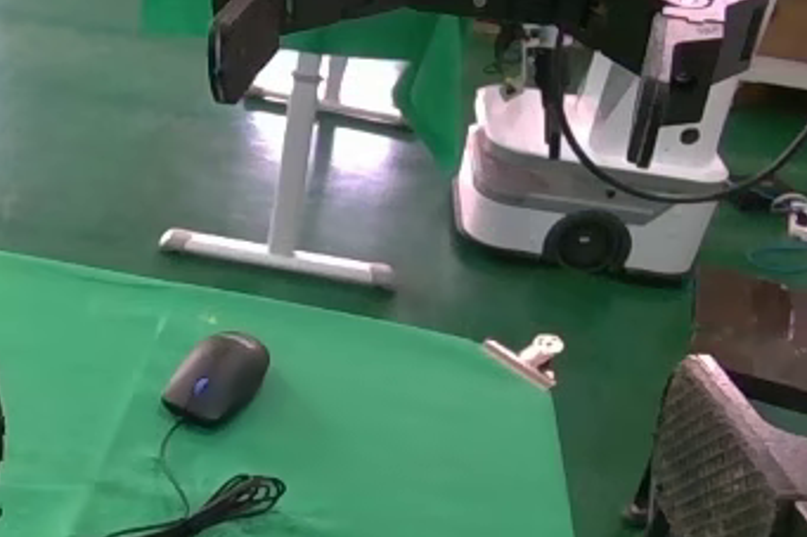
the mouse end-to-end length: 9 cm
width (the mouse): 6 cm
